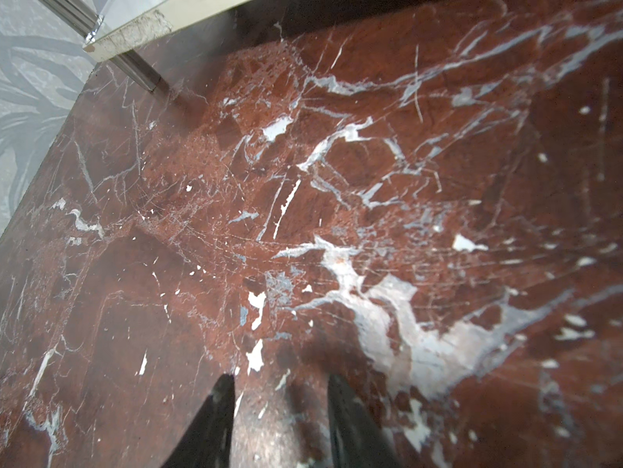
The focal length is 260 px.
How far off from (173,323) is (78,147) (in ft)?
1.232

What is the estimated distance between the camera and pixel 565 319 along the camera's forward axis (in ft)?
0.275

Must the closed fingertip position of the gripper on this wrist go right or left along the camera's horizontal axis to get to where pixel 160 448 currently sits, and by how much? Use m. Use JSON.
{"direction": "left", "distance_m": 0.062}

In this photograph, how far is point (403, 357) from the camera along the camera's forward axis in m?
0.095

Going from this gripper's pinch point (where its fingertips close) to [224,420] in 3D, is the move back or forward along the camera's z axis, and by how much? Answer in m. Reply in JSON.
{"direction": "back", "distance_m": 0.021}

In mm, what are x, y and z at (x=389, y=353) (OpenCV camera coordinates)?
(27, 39, 98)

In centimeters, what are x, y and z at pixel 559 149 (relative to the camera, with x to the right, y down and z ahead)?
(8.1, -2.6, 9.9)

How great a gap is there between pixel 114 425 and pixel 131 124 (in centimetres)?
28.1

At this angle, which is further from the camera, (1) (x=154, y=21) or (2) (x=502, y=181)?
(1) (x=154, y=21)

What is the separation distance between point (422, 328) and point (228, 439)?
73 millimetres

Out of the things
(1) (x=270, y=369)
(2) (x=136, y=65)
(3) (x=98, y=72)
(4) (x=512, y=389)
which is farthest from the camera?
(3) (x=98, y=72)

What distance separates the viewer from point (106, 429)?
0.142 m

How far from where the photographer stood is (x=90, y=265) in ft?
0.710

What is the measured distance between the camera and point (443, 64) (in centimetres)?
12.9

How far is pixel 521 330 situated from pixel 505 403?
2.0cm

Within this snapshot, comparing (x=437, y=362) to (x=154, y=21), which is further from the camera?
(x=154, y=21)

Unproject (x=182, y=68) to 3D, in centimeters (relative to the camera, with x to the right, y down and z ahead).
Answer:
(-13.8, -16.5, 26.5)

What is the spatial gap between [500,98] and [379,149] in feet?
0.150

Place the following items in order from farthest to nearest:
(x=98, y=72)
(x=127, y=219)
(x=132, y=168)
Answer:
(x=98, y=72) → (x=132, y=168) → (x=127, y=219)

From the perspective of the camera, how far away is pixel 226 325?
131 millimetres

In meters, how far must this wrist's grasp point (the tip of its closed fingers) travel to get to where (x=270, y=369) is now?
0.021

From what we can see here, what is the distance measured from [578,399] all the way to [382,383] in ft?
0.157

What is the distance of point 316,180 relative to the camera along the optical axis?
13.7 cm

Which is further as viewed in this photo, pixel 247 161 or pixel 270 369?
pixel 247 161

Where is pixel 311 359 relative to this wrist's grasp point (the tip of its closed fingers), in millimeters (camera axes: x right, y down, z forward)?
(13, -4, 14)

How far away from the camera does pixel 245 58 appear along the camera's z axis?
21.1 centimetres

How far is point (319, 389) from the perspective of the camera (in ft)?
0.336
